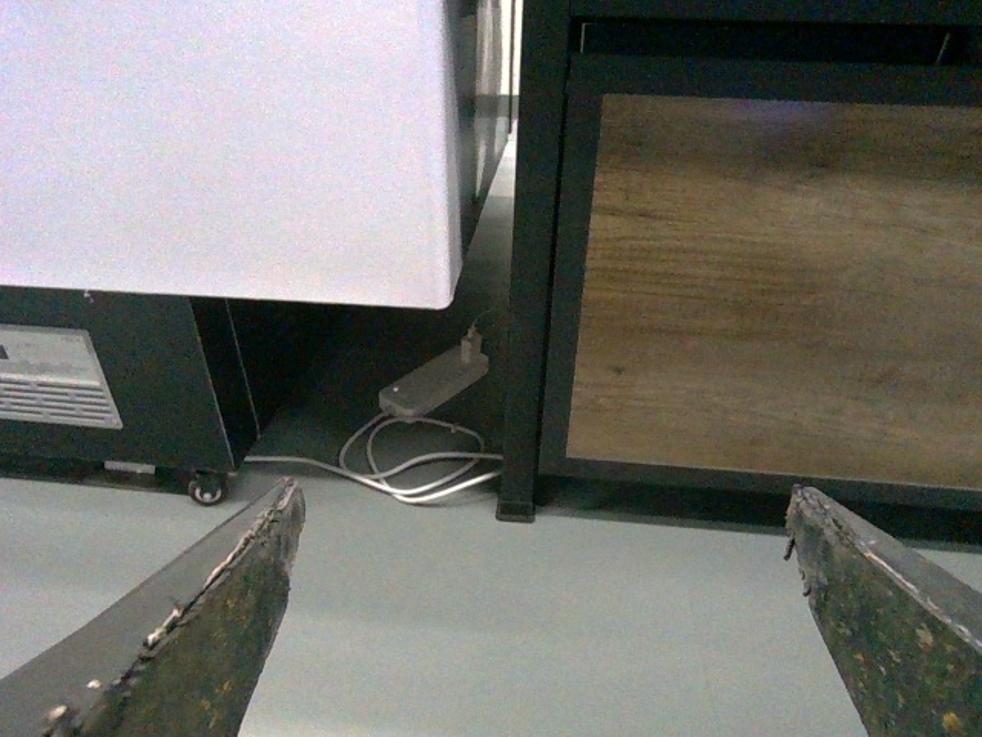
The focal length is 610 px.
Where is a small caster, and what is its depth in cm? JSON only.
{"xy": [206, 487], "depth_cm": 84.6}
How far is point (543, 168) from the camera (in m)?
0.58
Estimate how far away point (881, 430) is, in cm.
68.3
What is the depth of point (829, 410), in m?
0.68
